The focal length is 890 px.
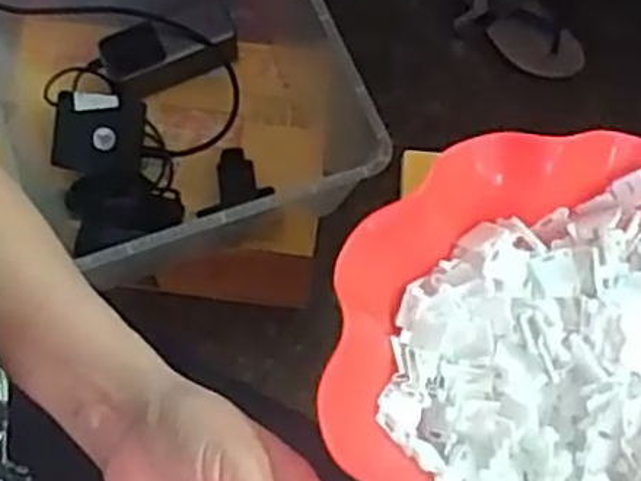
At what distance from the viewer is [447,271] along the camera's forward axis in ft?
1.433

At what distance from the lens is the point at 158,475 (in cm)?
39.4

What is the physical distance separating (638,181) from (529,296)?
78mm

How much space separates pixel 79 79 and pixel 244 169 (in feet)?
0.621

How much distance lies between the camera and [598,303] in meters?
0.420

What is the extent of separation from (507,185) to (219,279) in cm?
50.8

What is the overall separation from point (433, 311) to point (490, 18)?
0.785m

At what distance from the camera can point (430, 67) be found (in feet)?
4.123

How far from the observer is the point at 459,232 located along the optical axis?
0.449m

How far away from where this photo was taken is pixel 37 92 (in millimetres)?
892

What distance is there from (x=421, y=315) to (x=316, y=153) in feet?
1.613

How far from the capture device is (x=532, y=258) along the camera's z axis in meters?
0.435

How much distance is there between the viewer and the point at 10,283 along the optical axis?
1.429 feet

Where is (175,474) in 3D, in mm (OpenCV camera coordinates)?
(-64, 102, 391)

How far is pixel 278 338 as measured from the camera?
3.529 feet

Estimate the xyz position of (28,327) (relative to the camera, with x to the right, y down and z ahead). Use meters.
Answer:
(-0.144, 0.042, 0.430)

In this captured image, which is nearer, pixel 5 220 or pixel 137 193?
pixel 5 220

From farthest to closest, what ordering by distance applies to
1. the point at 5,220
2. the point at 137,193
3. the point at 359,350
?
the point at 137,193 → the point at 5,220 → the point at 359,350

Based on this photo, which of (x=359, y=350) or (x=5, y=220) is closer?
(x=359, y=350)

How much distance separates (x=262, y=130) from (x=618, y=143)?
49.9cm

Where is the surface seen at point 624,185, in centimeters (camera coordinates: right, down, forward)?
(14.7, -2.7, 43.9)

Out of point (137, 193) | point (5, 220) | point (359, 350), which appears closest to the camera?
point (359, 350)

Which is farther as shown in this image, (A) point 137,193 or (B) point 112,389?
(A) point 137,193
